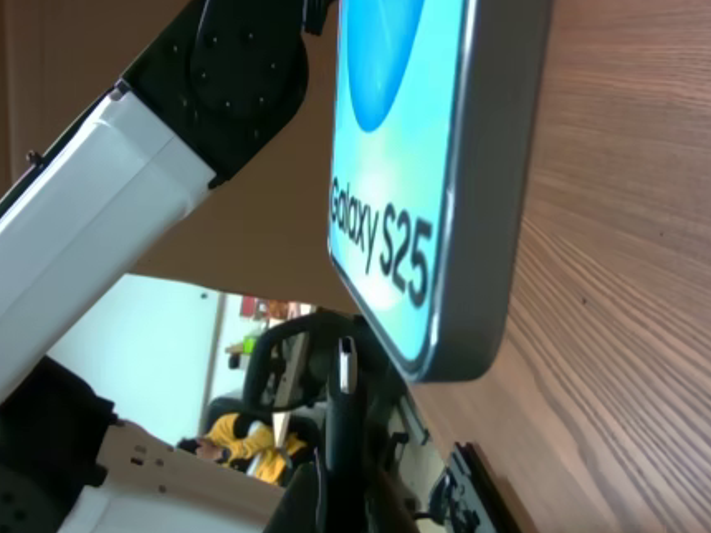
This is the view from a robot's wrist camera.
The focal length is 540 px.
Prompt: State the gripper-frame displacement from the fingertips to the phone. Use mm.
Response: It needs 9 mm right, 70 mm up and 17 mm back.

